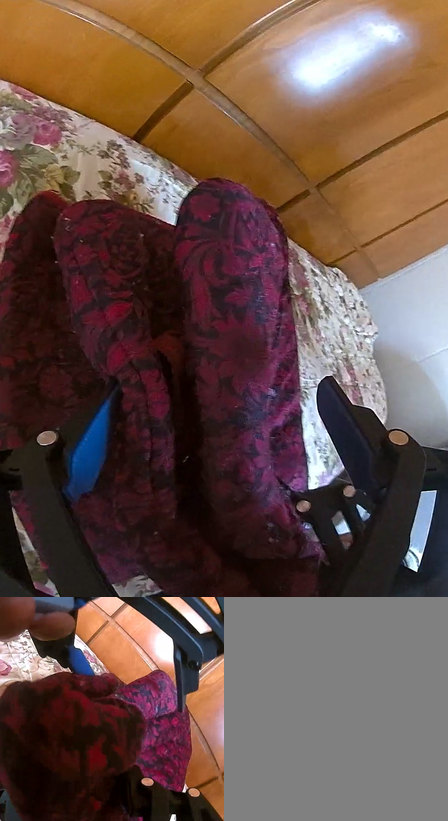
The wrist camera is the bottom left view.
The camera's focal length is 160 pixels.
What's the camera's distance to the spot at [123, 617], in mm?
Roughly 558 millimeters
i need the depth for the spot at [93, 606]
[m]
Roughly 0.591 meters
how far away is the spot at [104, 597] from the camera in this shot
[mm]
Roughly 564 millimeters
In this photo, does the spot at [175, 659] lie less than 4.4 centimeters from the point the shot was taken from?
No
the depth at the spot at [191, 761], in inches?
Roughly 21.8 inches
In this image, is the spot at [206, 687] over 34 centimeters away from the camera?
Yes
